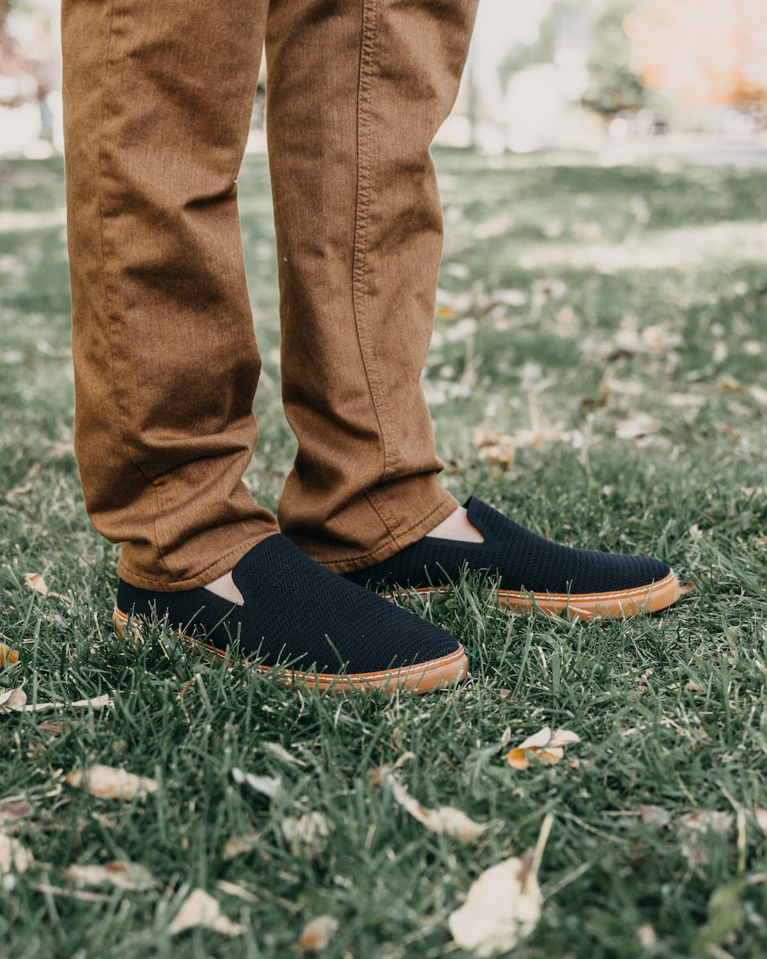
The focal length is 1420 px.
The yellow leaf at pixel <110, 782> or the black slip-on shoe at pixel <306, 625>: which one's larger?
Answer:
The black slip-on shoe.
Could you tell me the width of the black slip-on shoe at pixel <306, 625>?
Answer:
0.097 meters.
How long is it, the dry brown leaf at pixel <436, 816>?
Answer:
0.077 meters.
The yellow leaf at pixel <110, 782> to the black slip-on shoe at pixel <306, 625>, how far?
Answer:
0.212 meters.
Tell me the distance from the viewpoint to the gum rubber sole at pixel <345, 681>.
Answer:
1.111 meters.
